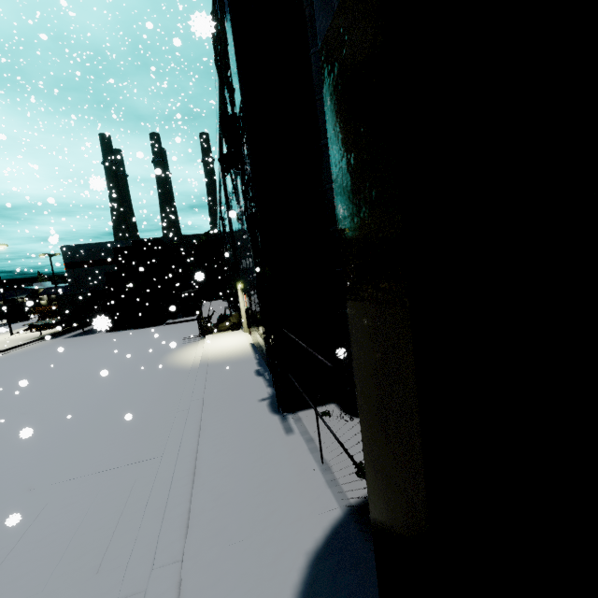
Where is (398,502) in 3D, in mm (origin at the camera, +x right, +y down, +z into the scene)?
(742, 1516, 2230)

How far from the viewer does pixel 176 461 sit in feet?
18.1

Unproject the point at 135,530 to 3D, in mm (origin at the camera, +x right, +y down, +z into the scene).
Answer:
(-2410, 3399, 4395)

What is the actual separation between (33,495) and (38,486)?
290 mm

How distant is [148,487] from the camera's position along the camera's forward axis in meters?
5.30

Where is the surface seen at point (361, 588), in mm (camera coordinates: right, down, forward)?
(617, 2871, 2969)

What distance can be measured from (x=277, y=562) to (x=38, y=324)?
35.5 m

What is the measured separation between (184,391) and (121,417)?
1.83m

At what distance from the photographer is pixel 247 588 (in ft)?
10.2

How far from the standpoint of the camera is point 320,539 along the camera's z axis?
3572mm

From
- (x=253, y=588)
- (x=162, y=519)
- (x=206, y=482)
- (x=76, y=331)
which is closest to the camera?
(x=253, y=588)

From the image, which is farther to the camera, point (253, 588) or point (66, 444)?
point (66, 444)

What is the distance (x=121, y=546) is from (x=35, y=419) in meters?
7.45

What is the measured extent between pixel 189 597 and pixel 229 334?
1465cm

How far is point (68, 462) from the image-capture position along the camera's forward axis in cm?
643

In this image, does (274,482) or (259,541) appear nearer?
(259,541)

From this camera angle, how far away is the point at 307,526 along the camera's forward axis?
377cm

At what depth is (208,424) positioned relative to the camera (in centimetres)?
680

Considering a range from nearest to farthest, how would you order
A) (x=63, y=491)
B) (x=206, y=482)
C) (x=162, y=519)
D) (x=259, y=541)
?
1. (x=259, y=541)
2. (x=162, y=519)
3. (x=206, y=482)
4. (x=63, y=491)

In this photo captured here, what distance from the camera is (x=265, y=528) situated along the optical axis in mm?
3820

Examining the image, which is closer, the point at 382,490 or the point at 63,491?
the point at 382,490

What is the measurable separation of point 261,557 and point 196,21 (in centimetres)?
513

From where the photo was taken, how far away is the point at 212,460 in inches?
213
